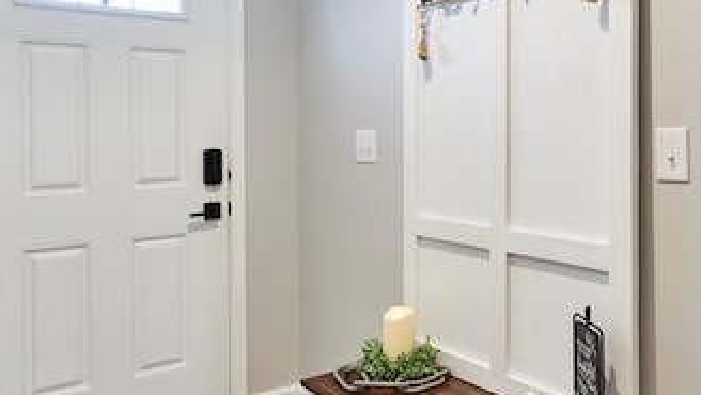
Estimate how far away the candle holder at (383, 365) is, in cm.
202.5
